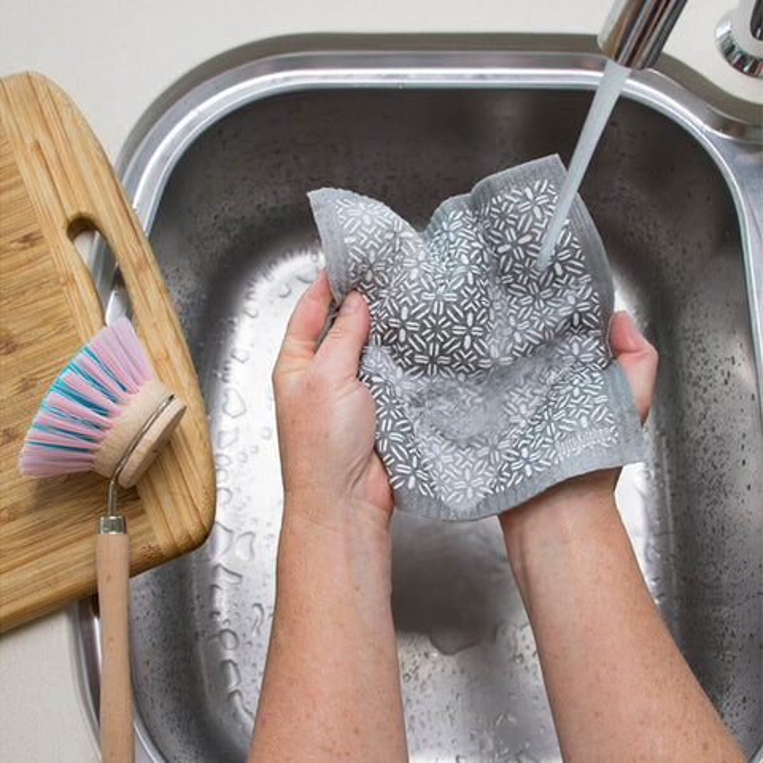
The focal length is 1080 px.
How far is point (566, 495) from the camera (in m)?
0.601
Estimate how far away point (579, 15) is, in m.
0.661
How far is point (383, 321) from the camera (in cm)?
60.4
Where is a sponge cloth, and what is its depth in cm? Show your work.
Location: (482, 344)
Opposite edges: (434, 213), (539, 490)
Apparent size = sqrt((539 - 434)^2 + (490 - 213)^2) = 296 px
Actual size: about 16.5 cm
Depth = focal length * actual size / apparent size = 1080 * 16.5 / 296 = 60.2 cm
